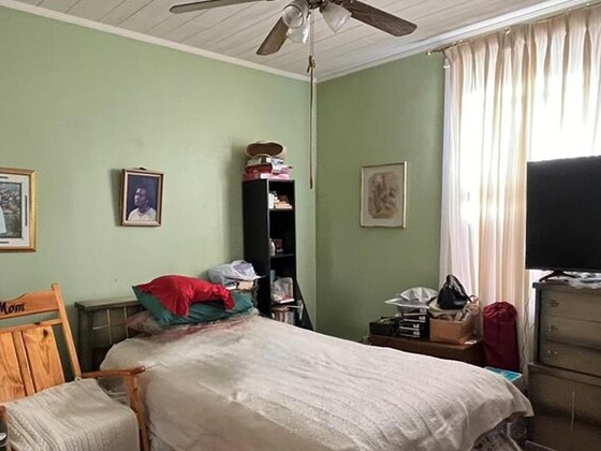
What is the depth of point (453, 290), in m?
3.318
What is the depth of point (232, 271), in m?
3.699
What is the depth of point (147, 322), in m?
3.053
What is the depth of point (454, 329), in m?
3.234
